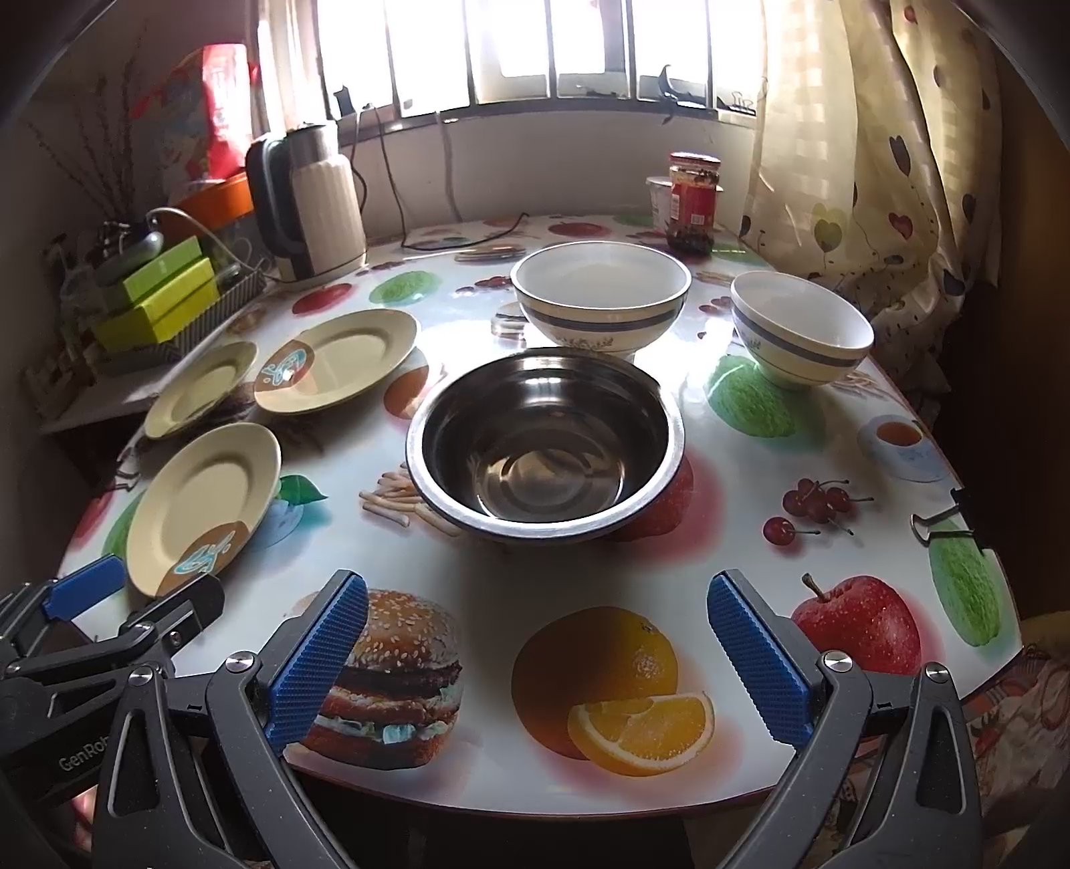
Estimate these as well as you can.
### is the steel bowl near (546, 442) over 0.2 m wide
no

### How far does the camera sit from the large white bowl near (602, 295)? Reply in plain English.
Approximately 0.276 m.

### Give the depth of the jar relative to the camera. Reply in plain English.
I'd estimate 0.417 m.

